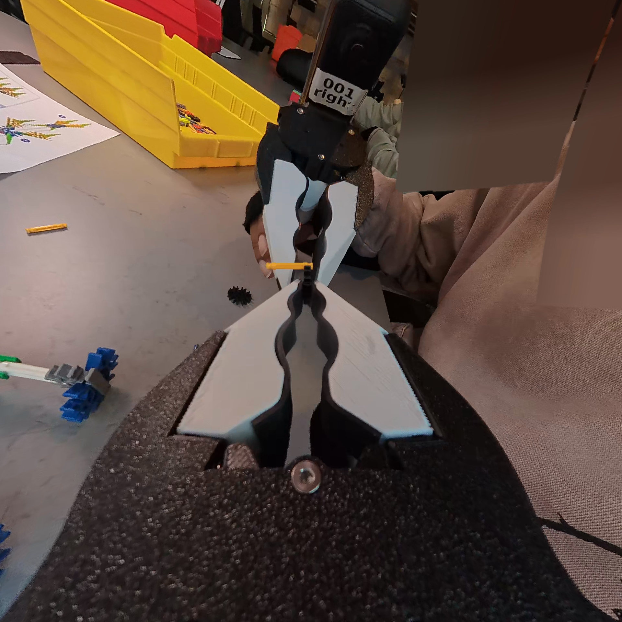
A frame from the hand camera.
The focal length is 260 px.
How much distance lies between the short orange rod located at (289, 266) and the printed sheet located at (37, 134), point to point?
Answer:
35.2 cm.
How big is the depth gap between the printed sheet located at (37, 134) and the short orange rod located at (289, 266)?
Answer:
12.2 cm.
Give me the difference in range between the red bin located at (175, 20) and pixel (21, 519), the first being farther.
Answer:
37.2 cm.
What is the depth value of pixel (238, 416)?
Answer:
6.8 cm.
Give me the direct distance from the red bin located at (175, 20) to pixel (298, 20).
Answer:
484.0 cm.
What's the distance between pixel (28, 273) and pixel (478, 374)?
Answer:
33.9 cm.
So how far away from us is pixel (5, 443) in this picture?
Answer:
12.5 cm.
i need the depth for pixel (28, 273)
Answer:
18.3 cm.
